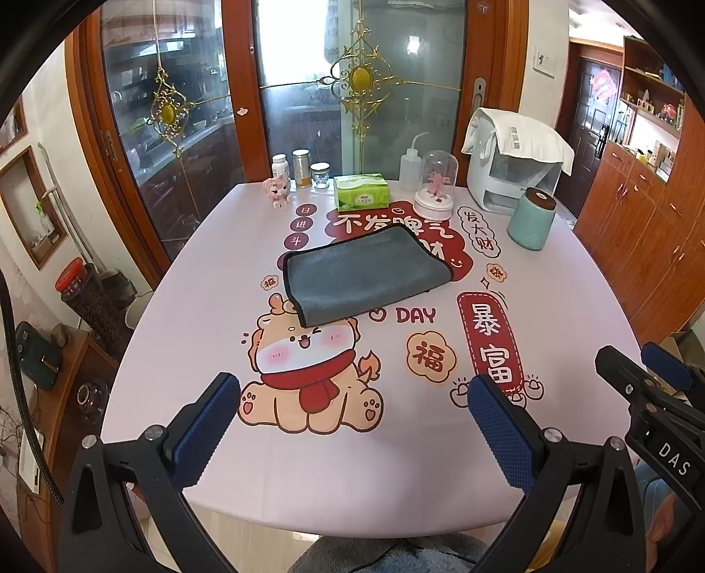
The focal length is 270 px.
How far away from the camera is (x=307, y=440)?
1.055 feet

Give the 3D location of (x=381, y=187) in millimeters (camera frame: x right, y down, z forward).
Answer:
(76, -276, 634)

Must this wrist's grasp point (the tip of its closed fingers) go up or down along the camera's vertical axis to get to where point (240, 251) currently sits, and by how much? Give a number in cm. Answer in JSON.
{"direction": "up", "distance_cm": 14.1}

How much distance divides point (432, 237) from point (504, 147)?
30.3 centimetres

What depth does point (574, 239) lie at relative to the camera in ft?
2.07

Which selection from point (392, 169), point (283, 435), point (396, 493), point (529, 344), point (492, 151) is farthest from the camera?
point (392, 169)

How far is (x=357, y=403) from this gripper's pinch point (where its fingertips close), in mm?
253

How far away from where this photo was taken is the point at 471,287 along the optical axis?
49.8cm

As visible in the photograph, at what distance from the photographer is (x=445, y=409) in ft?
1.14

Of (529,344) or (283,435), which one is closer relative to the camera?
(283,435)

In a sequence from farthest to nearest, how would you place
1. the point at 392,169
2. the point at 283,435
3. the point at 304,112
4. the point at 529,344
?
the point at 392,169
the point at 304,112
the point at 529,344
the point at 283,435

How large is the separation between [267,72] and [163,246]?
3.240 ft

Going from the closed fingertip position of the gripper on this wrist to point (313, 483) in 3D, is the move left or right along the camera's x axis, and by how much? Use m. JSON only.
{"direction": "left", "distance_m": 0.047}

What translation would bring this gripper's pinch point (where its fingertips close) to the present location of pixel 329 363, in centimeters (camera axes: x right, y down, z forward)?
(-3.2, 6.2, 26.8)

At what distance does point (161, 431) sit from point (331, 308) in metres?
0.37

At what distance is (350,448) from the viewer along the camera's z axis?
31.6 centimetres

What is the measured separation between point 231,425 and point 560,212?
3264 millimetres

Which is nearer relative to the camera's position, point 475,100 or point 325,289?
point 325,289

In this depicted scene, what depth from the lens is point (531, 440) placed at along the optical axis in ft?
0.20

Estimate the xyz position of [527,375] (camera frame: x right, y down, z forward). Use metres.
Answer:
(0.295, 0.127, 0.370)

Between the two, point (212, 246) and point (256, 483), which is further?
point (212, 246)

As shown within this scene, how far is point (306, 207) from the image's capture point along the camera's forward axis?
0.69 metres

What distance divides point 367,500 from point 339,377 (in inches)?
7.16

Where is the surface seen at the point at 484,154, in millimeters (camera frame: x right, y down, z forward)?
(344, -371, 565)

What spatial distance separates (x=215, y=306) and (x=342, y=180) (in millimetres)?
438

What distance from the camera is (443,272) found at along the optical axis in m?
0.49

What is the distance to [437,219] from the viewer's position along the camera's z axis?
644 millimetres
